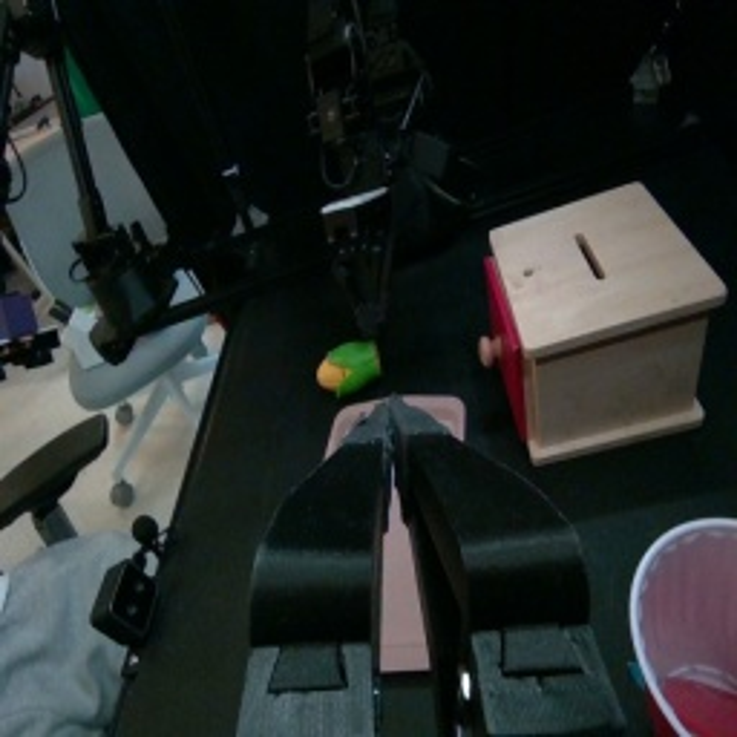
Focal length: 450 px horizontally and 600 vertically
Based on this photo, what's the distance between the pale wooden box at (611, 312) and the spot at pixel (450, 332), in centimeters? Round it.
Around 24 cm.
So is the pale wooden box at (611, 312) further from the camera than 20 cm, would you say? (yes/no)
Yes.
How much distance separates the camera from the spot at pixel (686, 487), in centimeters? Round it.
Around 36 cm.
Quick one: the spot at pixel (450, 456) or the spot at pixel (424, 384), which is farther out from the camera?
The spot at pixel (424, 384).
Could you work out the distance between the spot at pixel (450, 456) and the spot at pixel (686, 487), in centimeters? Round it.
Around 36 cm.
